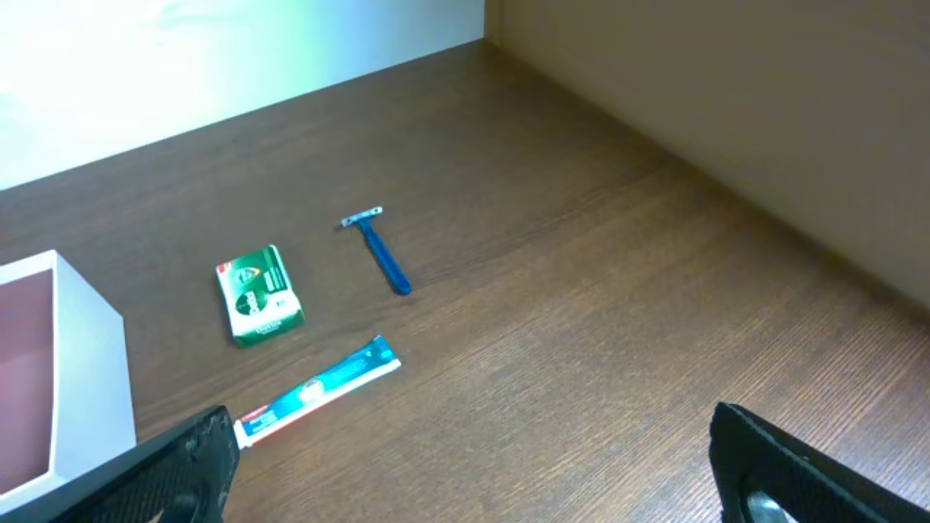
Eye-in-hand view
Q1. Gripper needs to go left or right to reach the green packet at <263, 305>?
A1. Left.

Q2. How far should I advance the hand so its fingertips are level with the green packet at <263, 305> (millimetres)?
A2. About 277 millimetres.

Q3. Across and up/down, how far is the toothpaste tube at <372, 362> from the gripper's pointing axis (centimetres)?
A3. Left: 7.3 centimetres / down: 16.4 centimetres.

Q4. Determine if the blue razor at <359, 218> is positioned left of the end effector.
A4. Yes.

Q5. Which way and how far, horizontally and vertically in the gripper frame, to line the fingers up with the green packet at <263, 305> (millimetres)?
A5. Left: 170 millimetres / down: 131 millimetres.

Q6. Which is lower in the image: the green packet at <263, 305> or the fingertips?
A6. The fingertips.

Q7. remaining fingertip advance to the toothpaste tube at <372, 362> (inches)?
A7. About 9.5 inches.

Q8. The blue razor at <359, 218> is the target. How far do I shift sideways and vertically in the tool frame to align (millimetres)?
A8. Left: 110 millimetres / down: 96 millimetres.

